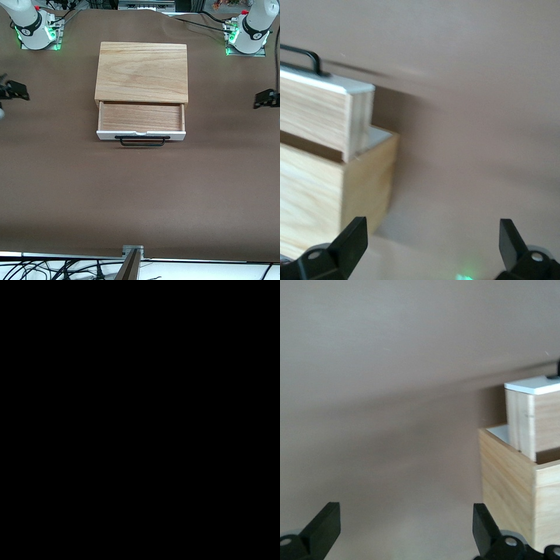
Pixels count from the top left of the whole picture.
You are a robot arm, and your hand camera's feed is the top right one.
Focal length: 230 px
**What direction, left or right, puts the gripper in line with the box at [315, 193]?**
Left.

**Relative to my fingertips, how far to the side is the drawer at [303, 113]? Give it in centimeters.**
27.4cm to the left.

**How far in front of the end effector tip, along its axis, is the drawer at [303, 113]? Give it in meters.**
0.287m.

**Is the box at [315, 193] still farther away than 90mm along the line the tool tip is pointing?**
Yes.

